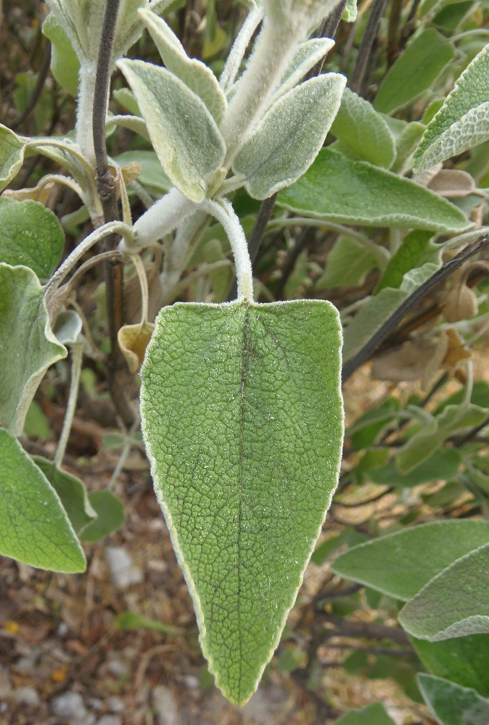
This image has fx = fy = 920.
Tell me the width of the green leaf at (242, 462) in the real world. Give it in millimetres. No need to be exact.

34 mm

If I'm looking through this camera, how far away is the green leaf at (242, 462) (millimetres)? No need to be exact.

170 mm

I'm curious how long the green leaf at (242, 462) is. Give it in millimetres. No need to be exact.

73 mm

How much distance lies between the green leaf at (242, 462) and the small stone at (122, 567), point to point (millimetres)? No need to be exact.

279 mm

Please tell me whether the plant stem at (70, 401) or the small stone at (122, 567) is farther from the camera.

the small stone

